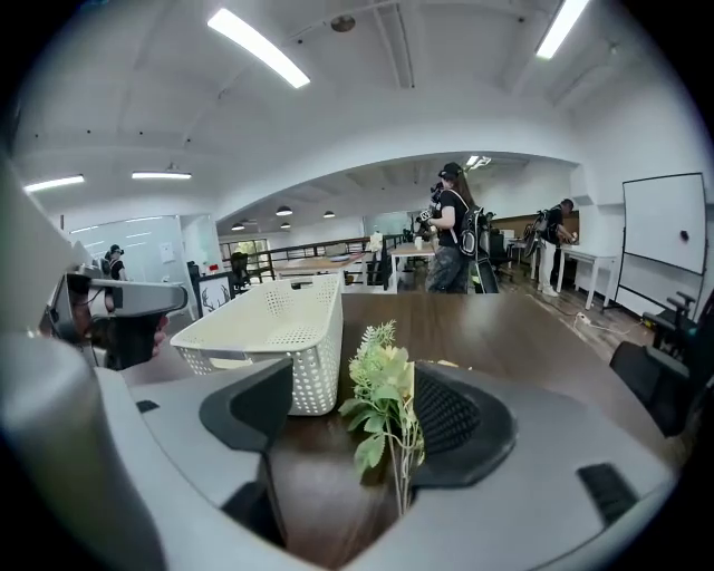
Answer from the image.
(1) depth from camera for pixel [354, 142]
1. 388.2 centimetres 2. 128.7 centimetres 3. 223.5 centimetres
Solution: 3
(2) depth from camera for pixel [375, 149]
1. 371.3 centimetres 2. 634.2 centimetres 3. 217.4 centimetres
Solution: 3
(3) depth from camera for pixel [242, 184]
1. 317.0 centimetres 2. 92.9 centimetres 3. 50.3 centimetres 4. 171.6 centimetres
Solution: 1
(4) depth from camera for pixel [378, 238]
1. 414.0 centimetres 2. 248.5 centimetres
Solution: 2
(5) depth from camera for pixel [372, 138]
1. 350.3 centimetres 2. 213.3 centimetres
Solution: 2
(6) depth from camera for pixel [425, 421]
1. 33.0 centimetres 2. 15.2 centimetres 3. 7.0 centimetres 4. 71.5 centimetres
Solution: 3
